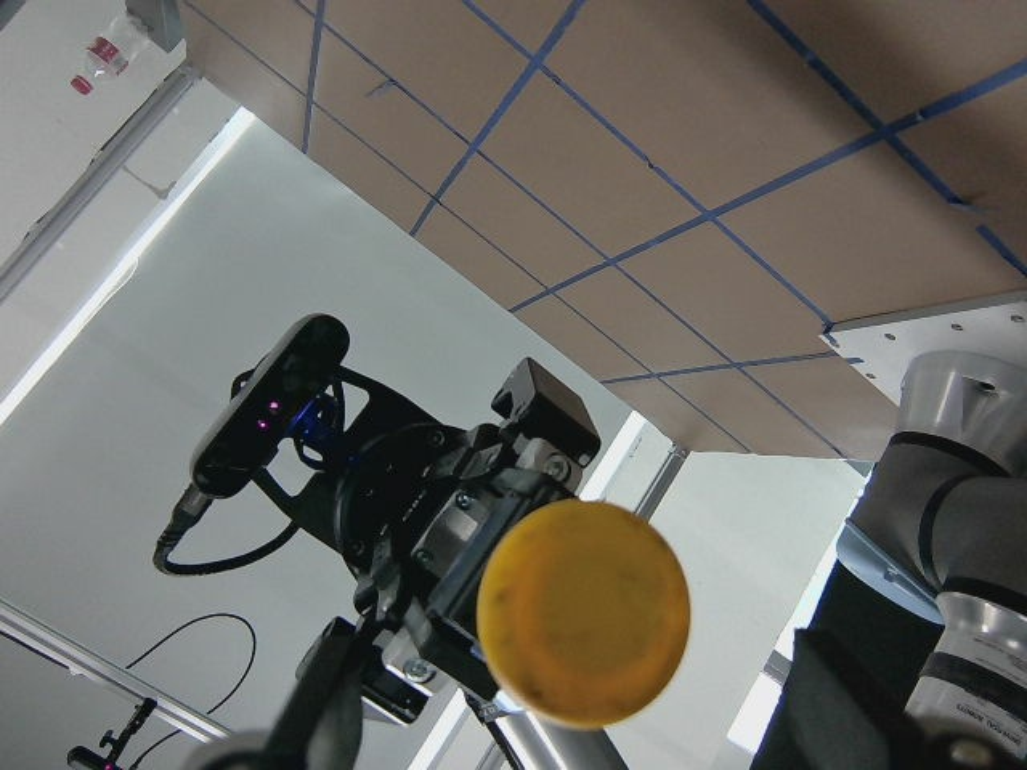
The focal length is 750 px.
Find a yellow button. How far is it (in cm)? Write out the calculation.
Location: (583, 597)
Endpoints: (534, 711), (632, 515)
Apparent size = √((632 - 534)² + (711 - 515)²) = 219 px
True size ≈ 4.1 cm
Depth = focal length · true size / apparent size = 750 · 4.1 / 219 = 14.0 cm
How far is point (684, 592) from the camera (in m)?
0.14
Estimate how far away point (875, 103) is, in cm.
55.0
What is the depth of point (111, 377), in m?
2.18
